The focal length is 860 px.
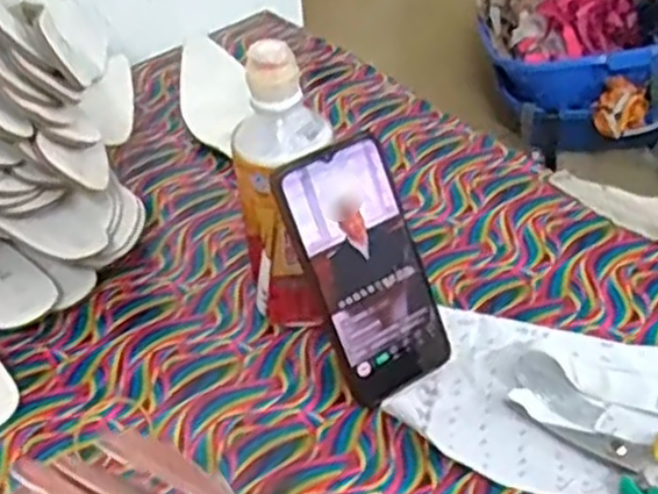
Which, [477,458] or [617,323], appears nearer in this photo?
[477,458]

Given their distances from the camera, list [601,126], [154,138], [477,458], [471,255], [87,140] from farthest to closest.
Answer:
[601,126]
[154,138]
[471,255]
[87,140]
[477,458]

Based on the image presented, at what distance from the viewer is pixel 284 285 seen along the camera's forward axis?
0.577 metres

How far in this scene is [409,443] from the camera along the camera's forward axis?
0.522 m

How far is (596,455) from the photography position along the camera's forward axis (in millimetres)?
508

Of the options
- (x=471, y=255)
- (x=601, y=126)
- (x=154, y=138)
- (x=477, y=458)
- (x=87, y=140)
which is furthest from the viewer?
(x=601, y=126)

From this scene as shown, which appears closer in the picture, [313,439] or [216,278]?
[313,439]

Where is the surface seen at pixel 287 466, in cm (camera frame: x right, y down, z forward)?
(-2.5, 13.4, 52.2)

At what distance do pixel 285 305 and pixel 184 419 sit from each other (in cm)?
10.2

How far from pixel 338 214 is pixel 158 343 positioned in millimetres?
174

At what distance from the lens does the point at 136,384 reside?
58.1cm

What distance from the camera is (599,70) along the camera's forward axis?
1.759 m

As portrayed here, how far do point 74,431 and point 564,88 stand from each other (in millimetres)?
1493

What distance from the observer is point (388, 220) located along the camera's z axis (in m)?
0.542

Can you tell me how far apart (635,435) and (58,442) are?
0.363 meters

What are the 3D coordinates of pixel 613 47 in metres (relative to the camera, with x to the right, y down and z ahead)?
(0.625, -0.440, 1.868)

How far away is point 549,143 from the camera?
186.8cm

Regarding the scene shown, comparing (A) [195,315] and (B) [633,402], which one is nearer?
(B) [633,402]

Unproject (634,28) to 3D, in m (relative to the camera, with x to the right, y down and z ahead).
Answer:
(0.675, -0.483, 1.878)

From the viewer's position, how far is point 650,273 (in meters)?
0.625

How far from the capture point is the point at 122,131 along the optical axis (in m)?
0.743

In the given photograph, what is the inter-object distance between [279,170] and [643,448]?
0.907 feet

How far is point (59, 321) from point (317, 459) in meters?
0.230
